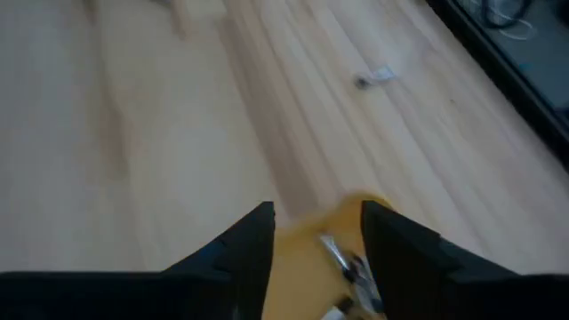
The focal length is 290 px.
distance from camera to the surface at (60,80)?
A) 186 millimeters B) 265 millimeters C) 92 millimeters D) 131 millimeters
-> B
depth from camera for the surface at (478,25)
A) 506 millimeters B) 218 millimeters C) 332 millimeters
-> C
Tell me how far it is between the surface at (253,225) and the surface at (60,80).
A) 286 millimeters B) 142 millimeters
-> A
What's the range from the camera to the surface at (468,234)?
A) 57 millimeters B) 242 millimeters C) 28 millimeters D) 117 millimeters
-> B
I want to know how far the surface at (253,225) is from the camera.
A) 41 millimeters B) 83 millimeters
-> B
